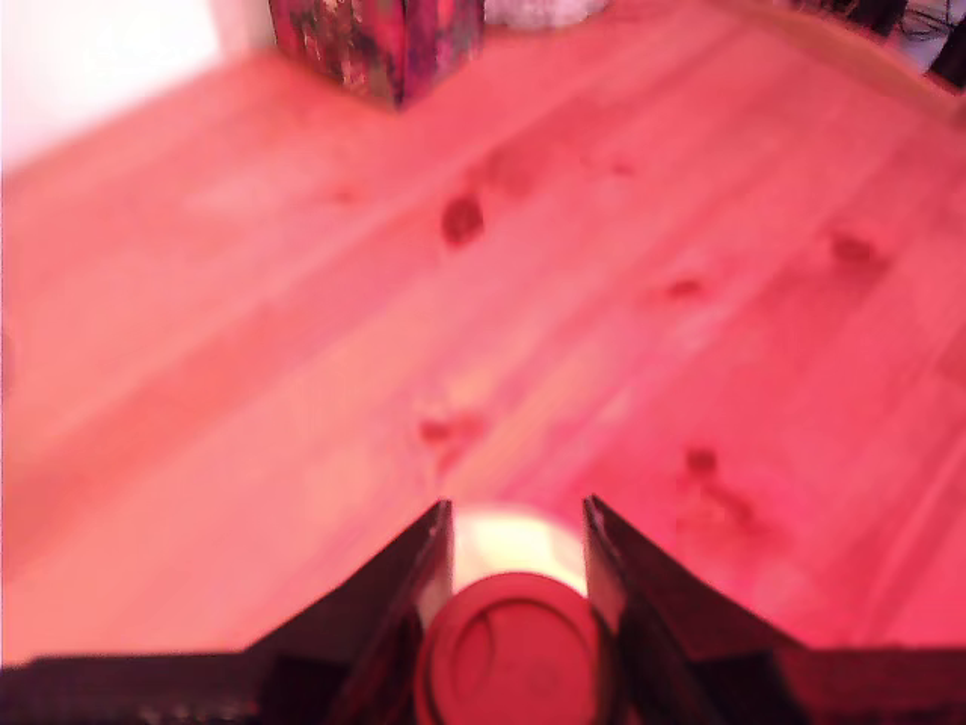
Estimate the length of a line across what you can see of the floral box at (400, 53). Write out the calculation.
Physical size ≈ 13.5 cm
Edges: (286, 53), (473, 53)
Apparent size = 473 − 286 = 187 px
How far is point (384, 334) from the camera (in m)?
0.369
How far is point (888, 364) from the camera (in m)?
0.368
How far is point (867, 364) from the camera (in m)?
0.368
